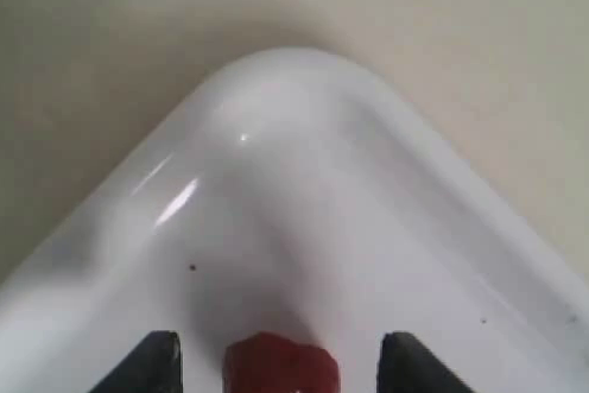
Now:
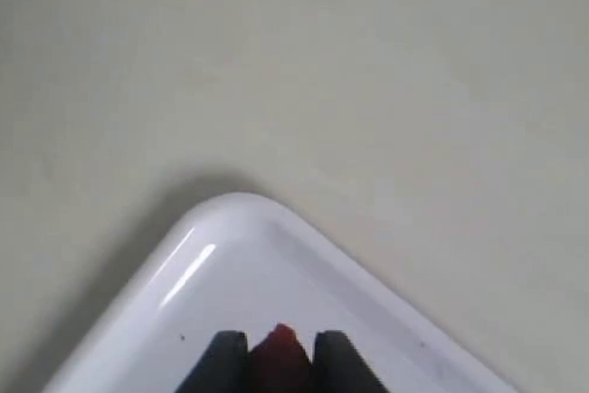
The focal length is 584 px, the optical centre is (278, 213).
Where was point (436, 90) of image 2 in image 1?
out of view
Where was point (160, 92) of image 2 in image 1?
out of view
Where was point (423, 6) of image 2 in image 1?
out of view
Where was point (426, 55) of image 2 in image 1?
out of view
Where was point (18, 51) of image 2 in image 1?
out of view
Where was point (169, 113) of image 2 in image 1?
out of view
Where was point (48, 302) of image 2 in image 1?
out of view
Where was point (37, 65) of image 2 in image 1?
out of view
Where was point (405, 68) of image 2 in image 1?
out of view
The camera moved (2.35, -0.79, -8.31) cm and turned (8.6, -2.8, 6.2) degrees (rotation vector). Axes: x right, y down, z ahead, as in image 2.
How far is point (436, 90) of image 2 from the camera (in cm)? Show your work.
In image 1: out of view, so can't triangulate
Estimated depth ≈ 22.4 cm
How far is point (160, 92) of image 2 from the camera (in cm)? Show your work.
In image 1: out of view, so can't triangulate
Estimated depth ≈ 23.9 cm
